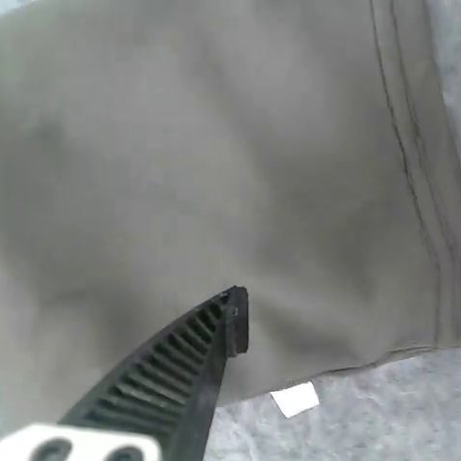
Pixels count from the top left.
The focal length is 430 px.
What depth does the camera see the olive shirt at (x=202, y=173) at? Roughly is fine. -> The depth of the olive shirt at (x=202, y=173) is 17 cm.
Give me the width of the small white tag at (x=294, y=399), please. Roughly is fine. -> The physical width of the small white tag at (x=294, y=399) comes out to 1 cm.
